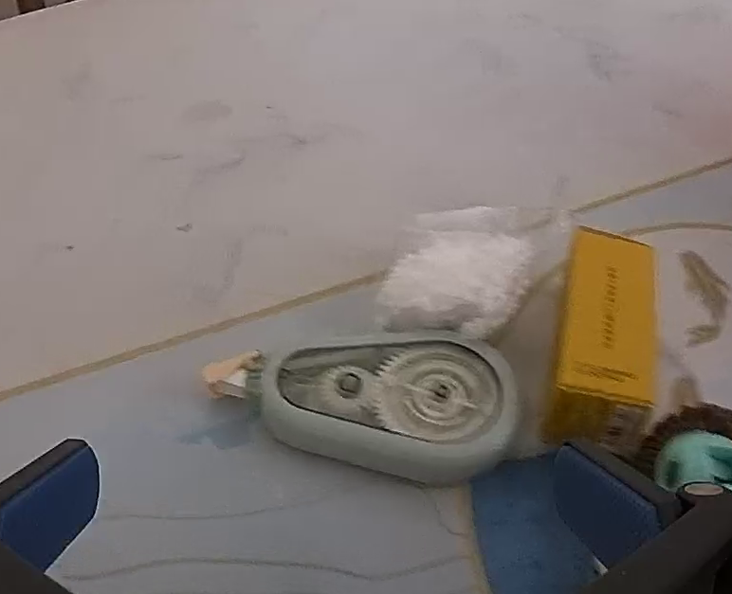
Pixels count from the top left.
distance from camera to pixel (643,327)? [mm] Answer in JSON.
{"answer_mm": 216}

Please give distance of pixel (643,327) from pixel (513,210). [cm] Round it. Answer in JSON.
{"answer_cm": 10}

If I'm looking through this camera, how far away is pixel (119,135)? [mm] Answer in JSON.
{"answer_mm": 324}

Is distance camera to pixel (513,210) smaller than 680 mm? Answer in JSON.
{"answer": true}

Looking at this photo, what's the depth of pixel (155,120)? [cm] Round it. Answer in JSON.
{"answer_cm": 33}

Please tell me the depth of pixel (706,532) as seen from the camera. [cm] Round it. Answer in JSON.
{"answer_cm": 9}

